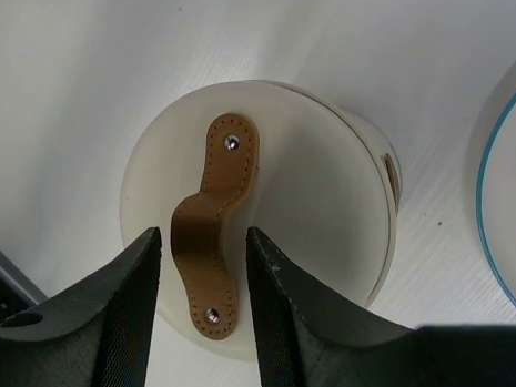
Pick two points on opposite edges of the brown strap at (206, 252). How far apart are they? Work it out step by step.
Real span ~ 7.7 cm
Endpoints: (197, 329), (224, 114)
Span in the image = sqrt((224 - 197)**2 + (329 - 114)**2) = 217 px
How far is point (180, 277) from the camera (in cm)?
16.2
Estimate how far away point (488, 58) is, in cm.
25.2
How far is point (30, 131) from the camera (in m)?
0.417
